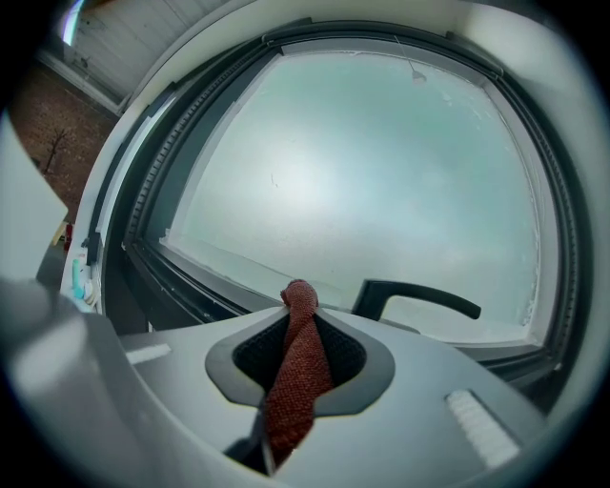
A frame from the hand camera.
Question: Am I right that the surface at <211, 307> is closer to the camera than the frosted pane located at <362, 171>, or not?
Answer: Yes

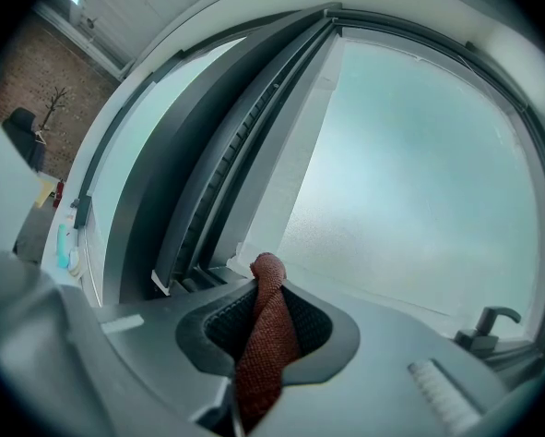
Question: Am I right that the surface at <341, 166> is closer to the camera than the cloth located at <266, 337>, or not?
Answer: No

